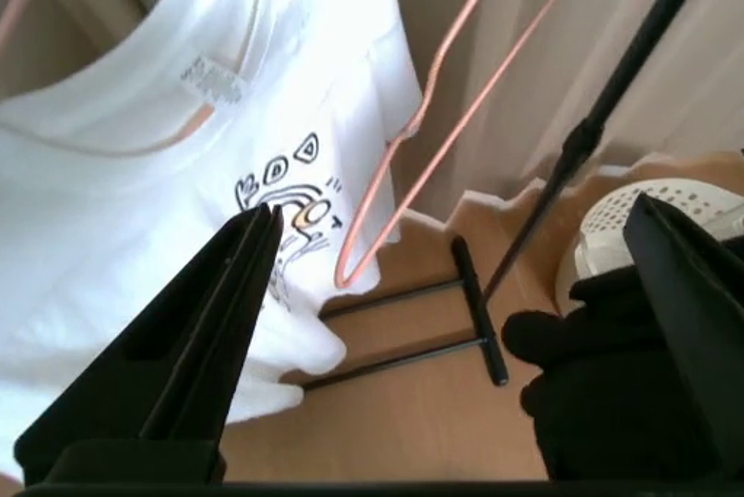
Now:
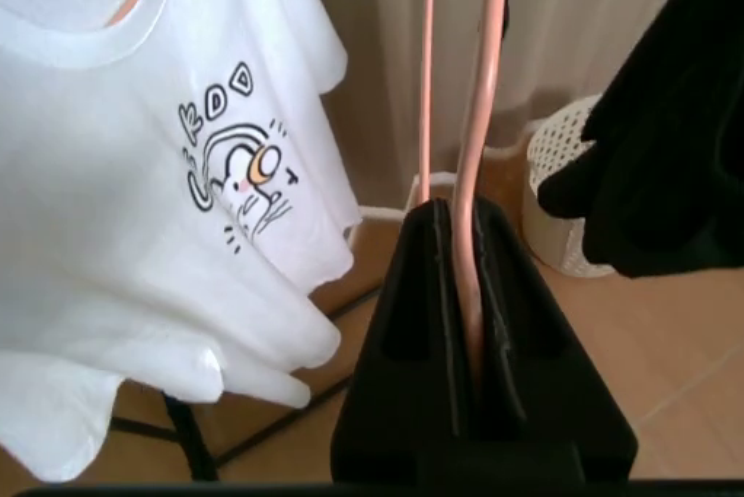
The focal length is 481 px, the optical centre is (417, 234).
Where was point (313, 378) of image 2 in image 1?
hidden
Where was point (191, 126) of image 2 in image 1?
[245, 194]
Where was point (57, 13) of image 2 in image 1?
[130, 143]
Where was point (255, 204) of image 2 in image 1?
[294, 242]
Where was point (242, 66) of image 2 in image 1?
[312, 137]
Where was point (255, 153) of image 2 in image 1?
[305, 206]
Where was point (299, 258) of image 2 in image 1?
[325, 279]
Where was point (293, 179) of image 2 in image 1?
[337, 224]
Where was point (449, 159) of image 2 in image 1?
[503, 187]
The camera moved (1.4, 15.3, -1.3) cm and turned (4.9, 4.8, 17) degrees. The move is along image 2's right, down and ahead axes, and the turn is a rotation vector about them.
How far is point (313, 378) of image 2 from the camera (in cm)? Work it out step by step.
Same point in image 1: hidden, so can't triangulate
Depth ≈ 115.8 cm
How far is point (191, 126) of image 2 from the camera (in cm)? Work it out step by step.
Same point in image 1: (245, 194)
Lens distortion: small
Without the rotation = (245, 194) rotated by (-4.9, -4.8, -17) degrees = (200, 294)
Parallax in y = 294 − 126 = 168 px
Pixels from centre = 294 − 234 = 60 px
Depth = (focal length × move down − pixels from centre × move ahead) ÷ parallax = (481 × 15.3 − 60 × (-1.3)) ÷ 168 = (7359.3 − (-78)) ÷ 168 = 7437.3 ÷ 168 = 44.3 cm
